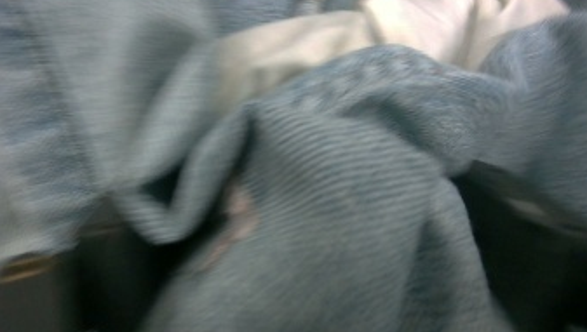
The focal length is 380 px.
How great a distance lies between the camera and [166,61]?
125mm

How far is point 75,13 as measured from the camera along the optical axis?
0.442ft

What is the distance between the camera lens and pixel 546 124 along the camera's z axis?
10.3cm

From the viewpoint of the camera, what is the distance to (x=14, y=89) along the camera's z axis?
12.3cm

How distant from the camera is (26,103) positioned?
0.12 meters

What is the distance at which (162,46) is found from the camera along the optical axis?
0.13 metres

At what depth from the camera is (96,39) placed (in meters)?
0.13

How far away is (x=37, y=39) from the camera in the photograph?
130 millimetres

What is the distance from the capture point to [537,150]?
10.4 centimetres
